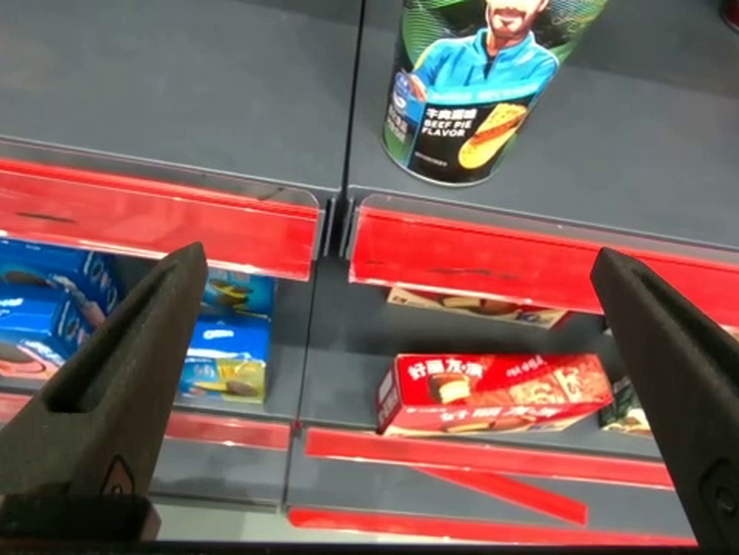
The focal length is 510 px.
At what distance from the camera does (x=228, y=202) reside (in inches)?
9.25

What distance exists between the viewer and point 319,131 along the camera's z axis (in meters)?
0.256

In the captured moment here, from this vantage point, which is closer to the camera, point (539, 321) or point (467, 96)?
point (467, 96)

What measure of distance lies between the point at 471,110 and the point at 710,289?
16.3 centimetres

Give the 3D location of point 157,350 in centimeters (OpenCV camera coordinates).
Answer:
(-3.9, 1.4, 9.3)

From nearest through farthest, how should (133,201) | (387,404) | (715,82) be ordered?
1. (133,201)
2. (715,82)
3. (387,404)

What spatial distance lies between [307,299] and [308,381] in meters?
0.109

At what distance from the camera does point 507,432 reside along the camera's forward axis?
1.955 ft

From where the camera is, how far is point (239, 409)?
57.0cm

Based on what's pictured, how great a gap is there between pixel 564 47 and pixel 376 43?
135 mm

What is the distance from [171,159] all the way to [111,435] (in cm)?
18.4

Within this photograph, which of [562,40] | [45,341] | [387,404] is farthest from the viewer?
[387,404]

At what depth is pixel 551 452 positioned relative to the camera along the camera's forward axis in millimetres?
613

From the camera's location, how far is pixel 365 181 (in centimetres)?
24.4

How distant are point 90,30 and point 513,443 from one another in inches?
22.61

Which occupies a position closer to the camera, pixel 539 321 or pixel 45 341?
pixel 45 341

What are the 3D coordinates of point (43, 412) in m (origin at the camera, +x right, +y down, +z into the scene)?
(-0.048, 0.020, 0.074)

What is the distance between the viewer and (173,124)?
0.243 meters

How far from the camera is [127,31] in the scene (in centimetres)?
27.1

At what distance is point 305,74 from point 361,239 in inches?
4.10

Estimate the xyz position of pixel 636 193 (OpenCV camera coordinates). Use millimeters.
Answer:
(143, -45, 268)

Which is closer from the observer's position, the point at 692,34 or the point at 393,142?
the point at 393,142

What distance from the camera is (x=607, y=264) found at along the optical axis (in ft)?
0.386
